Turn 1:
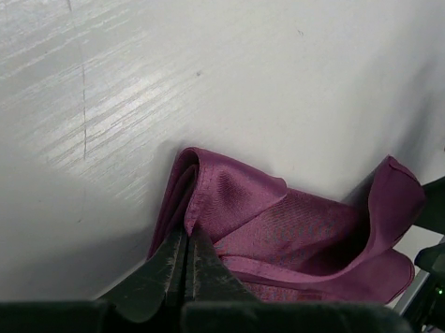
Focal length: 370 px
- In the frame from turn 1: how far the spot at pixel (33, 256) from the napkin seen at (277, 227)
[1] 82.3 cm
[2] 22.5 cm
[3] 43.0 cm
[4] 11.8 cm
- 4
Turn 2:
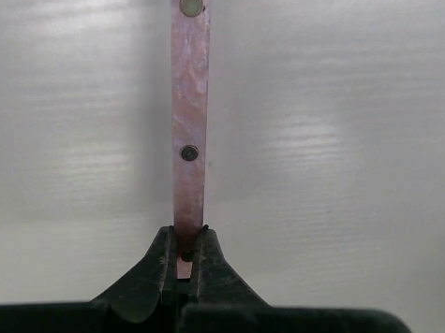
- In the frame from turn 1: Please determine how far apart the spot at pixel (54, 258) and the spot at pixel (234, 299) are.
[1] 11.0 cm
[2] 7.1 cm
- 2
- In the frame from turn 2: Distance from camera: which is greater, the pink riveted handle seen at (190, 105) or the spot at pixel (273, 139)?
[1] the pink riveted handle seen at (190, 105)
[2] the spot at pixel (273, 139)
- 2
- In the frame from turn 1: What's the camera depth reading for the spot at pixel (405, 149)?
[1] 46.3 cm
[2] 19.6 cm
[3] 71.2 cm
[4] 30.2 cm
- 4
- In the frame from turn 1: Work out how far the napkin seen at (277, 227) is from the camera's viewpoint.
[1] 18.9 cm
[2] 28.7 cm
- 1
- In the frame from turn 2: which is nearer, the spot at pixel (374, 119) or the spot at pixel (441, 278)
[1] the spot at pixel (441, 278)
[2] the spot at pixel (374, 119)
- 2
